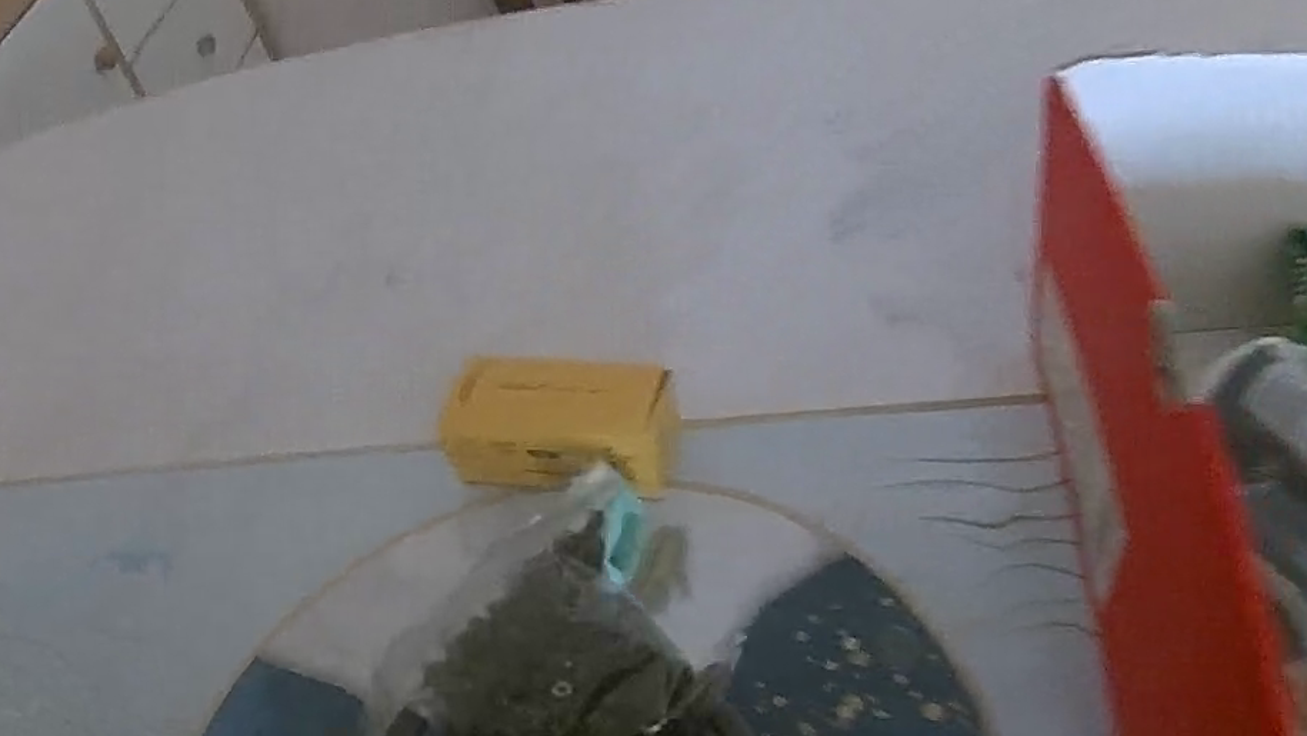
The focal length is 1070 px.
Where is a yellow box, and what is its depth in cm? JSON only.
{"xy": [523, 423], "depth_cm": 33.3}
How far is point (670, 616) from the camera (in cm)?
31.4
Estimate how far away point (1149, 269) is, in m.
0.21
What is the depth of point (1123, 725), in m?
0.24
